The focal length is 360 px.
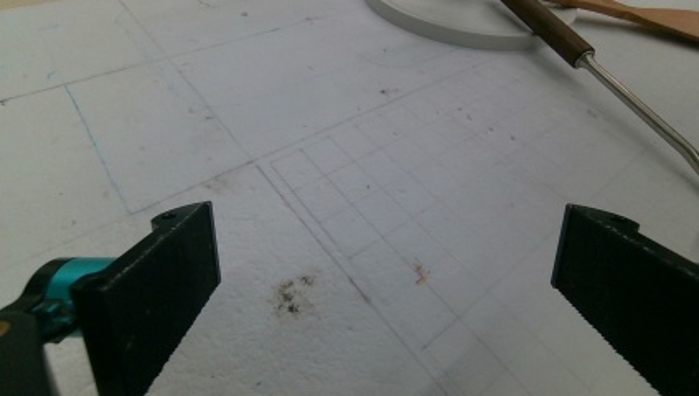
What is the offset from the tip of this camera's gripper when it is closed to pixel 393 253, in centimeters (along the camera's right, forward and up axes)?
(1.0, 5.0, -1.8)

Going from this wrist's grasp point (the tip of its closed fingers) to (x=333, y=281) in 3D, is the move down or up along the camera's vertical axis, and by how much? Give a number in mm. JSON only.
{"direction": "down", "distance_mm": 28}

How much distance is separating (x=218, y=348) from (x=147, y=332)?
0.240 feet

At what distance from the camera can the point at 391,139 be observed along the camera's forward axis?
214mm

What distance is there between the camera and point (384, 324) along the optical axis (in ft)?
0.466

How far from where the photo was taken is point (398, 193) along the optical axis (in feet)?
0.613

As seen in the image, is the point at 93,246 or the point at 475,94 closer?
the point at 93,246

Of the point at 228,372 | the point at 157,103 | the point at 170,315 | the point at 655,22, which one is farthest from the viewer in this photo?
the point at 655,22

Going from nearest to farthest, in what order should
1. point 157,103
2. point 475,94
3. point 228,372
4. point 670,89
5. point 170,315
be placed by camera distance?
point 170,315, point 228,372, point 157,103, point 475,94, point 670,89

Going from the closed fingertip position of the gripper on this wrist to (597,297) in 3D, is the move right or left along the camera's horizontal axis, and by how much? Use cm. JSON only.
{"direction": "right", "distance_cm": 4.6}

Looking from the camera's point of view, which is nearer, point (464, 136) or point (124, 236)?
point (124, 236)

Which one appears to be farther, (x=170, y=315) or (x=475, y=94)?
(x=475, y=94)

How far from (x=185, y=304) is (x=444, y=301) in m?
0.106

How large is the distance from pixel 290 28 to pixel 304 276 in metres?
0.224

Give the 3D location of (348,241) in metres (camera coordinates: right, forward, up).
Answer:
(0.000, 0.166, -0.020)

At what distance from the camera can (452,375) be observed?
0.431 ft

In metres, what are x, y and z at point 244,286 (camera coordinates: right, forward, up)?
(-0.043, 0.148, -0.036)

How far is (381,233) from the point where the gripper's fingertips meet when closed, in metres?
0.057

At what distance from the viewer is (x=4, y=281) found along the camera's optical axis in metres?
0.142

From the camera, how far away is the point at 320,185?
186mm

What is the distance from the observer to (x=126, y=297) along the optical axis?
6.0cm

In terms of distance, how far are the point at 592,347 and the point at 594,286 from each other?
8.5 cm

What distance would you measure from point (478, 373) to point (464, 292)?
0.106 ft

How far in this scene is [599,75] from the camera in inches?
9.75

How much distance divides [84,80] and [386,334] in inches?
9.57

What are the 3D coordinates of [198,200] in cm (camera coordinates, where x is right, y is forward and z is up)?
(-7.4, 17.5, -0.1)

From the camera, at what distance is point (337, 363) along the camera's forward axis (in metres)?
0.131
